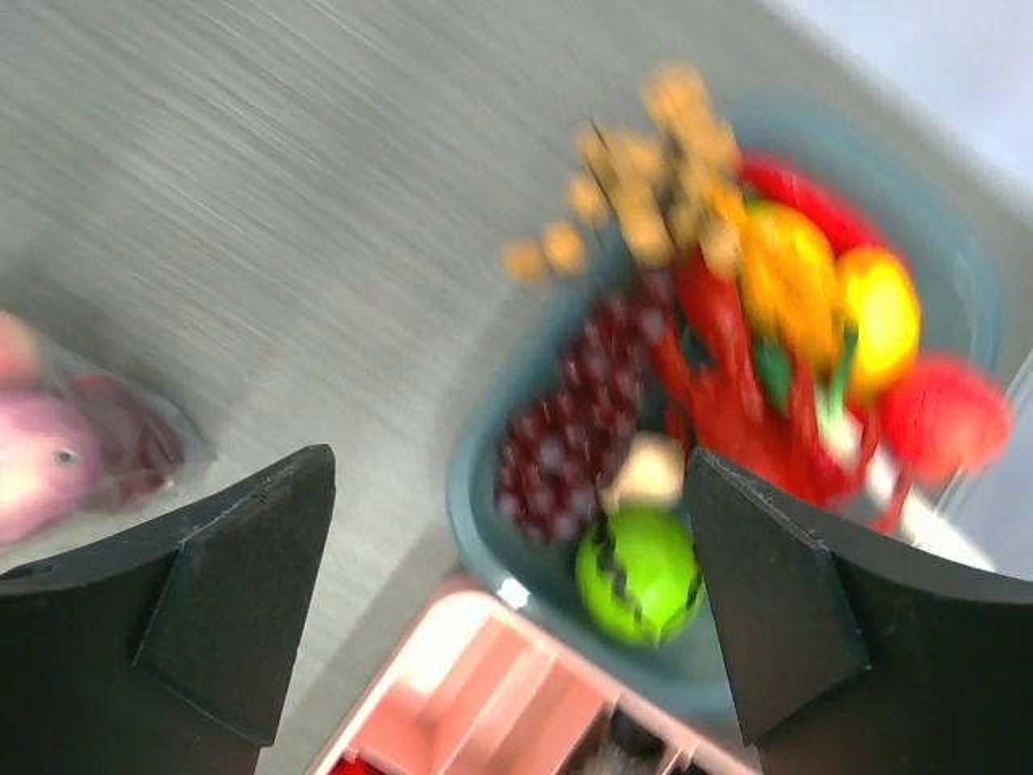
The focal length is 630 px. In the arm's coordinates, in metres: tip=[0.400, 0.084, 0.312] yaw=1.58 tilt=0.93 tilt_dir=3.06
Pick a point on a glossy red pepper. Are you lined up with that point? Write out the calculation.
Glossy red pepper: at (777, 178)
Spot straight below the gripper: (470, 435)
Offset right in the picture ≈ 0.196 m
Offset up in the picture ≈ 0.164 m
Picture right, in the arm's axes = (cos(yaw), sin(yaw)) = (cos(1.58), sin(1.58)) = (-0.009, 1.000)
Picture up, in the arm's axes = (-sin(yaw), cos(yaw)) = (-1.000, -0.009)
Move = offset right × picture right + offset up × picture up = 0.196 × (-0.009, 1.000) + 0.164 × (-1.000, -0.009) = (-0.166, 0.195) m
Goal = tip + move = (0.400, 0.084) + (-0.166, 0.195) = (0.234, 0.279) m
Length of the move = √((-0.166)² + 0.195²) = 0.256 m
Lined up (within 0.02 m)? 0.256 ≥ 0.02, so no
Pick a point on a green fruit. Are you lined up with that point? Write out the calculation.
Green fruit: at (639, 582)
Spot straight below the gripper: (470, 435)
Offset right in the picture ≈ 0.100 m
Offset up in the picture ≈ -0.087 m
Picture right, in the arm's axes = (cos(yaw), sin(yaw)) = (cos(1.58), sin(1.58)) = (-0.009, 1.000)
Picture up, in the arm's axes = (-sin(yaw), cos(yaw)) = (-1.000, -0.009)
Move = offset right × picture right + offset up × picture up = 0.100 × (-0.009, 1.000) + (-0.087) × (-1.000, -0.009) = (0.086, 0.101) m
Goal = tip + move = (0.400, 0.084) + (0.086, 0.101) = (0.486, 0.185) m
Length of the move = √(0.086² + 0.101²) = 0.133 m
Lined up (within 0.02 m)? 0.133 ≥ 0.02, so no
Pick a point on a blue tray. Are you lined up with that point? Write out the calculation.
Blue tray: at (680, 677)
Spot straight below the gripper: (470, 435)
Offset right in the picture ≈ 0.130 m
Offset up in the picture ≈ -0.149 m
Picture right, in the arm's axes = (cos(yaw), sin(yaw)) = (cos(1.58), sin(1.58)) = (-0.009, 1.000)
Picture up, in the arm's axes = (-sin(yaw), cos(yaw)) = (-1.000, -0.009)
Move = offset right × picture right + offset up × picture up = 0.130 × (-0.009, 1.000) + (-0.149) × (-1.000, -0.009) = (0.148, 0.131) m
Goal = tip + move = (0.400, 0.084) + (0.148, 0.131) = (0.548, 0.215) m
Length of the move = √(0.148² + 0.131²) = 0.198 m
Lined up (within 0.02 m)? 0.198 ≥ 0.02, so no
